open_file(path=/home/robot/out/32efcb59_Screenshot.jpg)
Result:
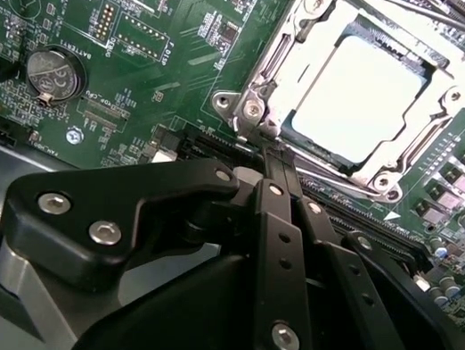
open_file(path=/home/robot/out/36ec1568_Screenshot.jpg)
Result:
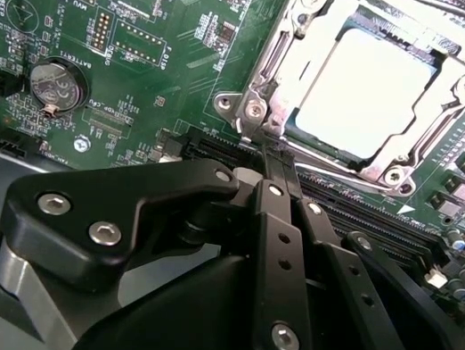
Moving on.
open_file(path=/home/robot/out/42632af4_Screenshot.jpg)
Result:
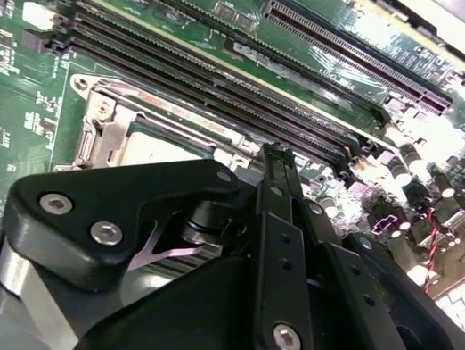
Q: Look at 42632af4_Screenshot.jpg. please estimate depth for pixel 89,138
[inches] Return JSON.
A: {"value_in": 6.8}
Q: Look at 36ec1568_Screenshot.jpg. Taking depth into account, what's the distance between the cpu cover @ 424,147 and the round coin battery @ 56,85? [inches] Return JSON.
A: {"value_in": 6.2}
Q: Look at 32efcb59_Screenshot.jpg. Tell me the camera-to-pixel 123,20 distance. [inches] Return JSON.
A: {"value_in": 5.6}
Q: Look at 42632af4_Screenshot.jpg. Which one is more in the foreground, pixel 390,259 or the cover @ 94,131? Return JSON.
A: {"value": "pixel 390,259"}
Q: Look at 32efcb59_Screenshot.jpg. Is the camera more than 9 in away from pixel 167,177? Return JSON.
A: {"value": false}
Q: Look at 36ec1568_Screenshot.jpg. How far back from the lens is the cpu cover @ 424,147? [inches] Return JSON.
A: {"value_in": 5.9}
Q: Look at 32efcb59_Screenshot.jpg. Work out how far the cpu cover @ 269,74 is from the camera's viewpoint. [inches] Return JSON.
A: {"value_in": 5.6}
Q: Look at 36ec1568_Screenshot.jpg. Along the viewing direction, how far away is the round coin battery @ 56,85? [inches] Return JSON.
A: {"value_in": 5.8}
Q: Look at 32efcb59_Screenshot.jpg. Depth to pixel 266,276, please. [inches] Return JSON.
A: {"value_in": 2.9}
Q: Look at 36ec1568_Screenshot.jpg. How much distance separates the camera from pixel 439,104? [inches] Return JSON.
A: {"value_in": 5.4}
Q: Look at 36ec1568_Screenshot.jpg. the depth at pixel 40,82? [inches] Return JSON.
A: {"value_in": 5.8}
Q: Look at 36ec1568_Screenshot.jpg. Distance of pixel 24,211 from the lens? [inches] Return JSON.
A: {"value_in": 2.7}
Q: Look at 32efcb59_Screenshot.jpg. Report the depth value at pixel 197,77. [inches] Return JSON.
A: {"value_in": 5.9}
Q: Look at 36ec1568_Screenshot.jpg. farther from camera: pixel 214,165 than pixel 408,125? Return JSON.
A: {"value": false}
